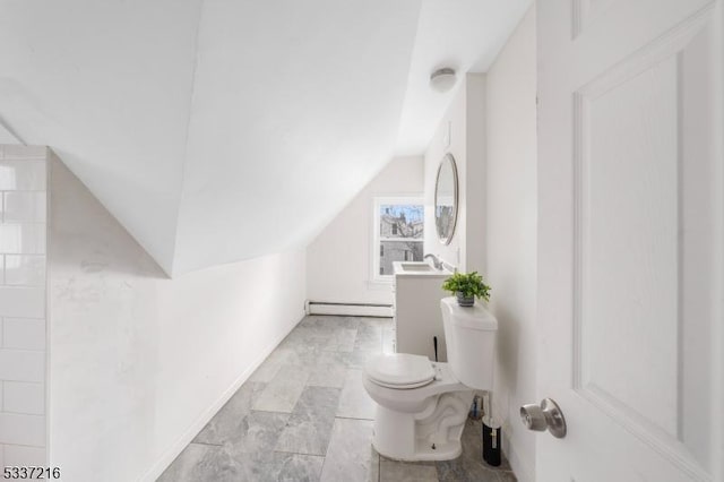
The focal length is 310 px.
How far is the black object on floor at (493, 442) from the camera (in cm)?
161.4
